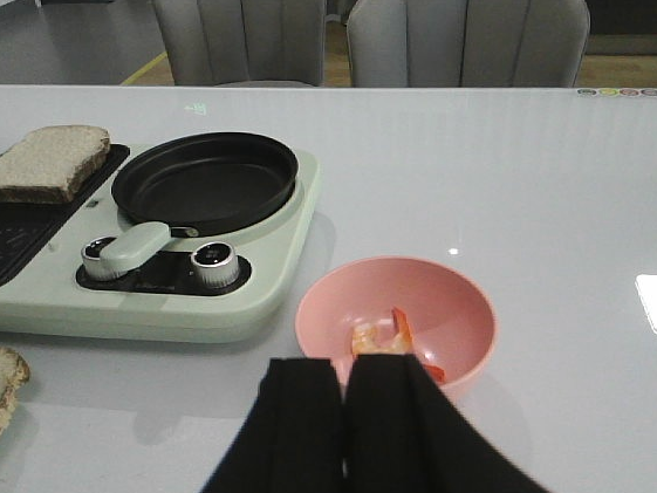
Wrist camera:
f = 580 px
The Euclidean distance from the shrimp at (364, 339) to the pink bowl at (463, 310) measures 73 mm.
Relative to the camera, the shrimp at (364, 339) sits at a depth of 418 mm.
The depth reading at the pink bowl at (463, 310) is 404 mm.
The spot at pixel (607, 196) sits 592 mm from the camera.
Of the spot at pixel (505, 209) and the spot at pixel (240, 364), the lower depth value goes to the spot at pixel (240, 364).
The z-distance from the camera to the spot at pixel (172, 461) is 371 mm.
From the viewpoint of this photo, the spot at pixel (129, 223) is 490 mm away.
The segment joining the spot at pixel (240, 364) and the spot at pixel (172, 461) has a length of 85 mm.
